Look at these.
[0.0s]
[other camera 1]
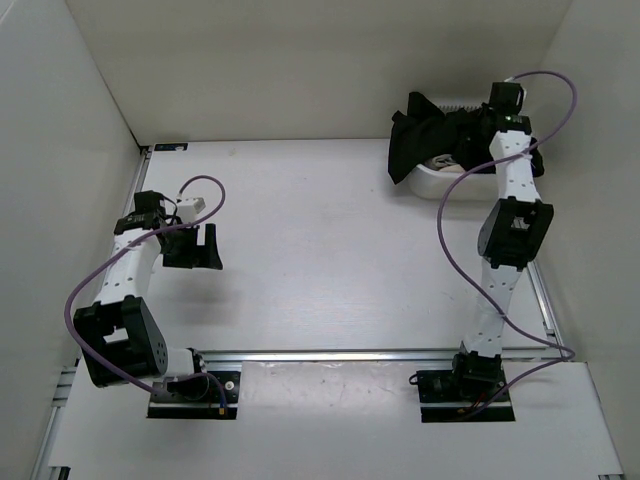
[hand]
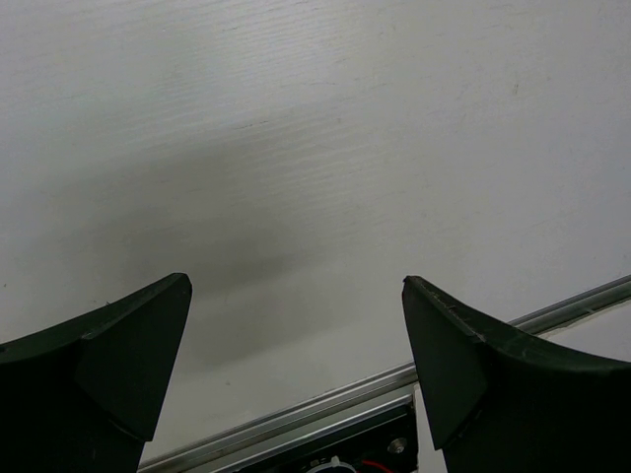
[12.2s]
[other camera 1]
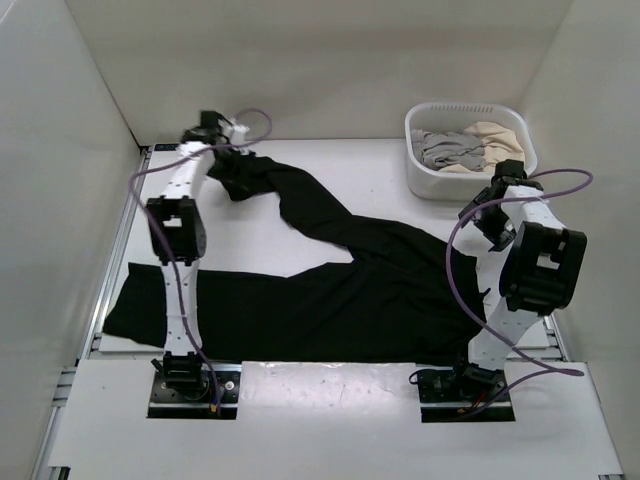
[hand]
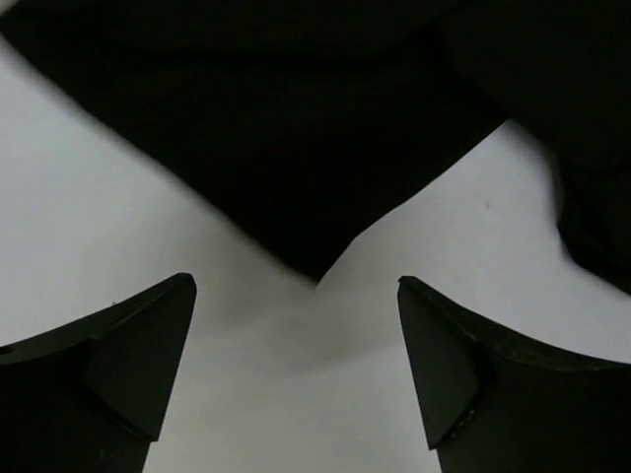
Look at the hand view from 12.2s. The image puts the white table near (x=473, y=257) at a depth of 21cm.
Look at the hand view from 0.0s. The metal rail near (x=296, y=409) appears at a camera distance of 31cm.
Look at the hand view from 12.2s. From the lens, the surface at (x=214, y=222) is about 20cm away.
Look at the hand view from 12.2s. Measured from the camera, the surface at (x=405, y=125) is 19cm away.
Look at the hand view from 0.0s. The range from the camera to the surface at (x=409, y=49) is 22cm.
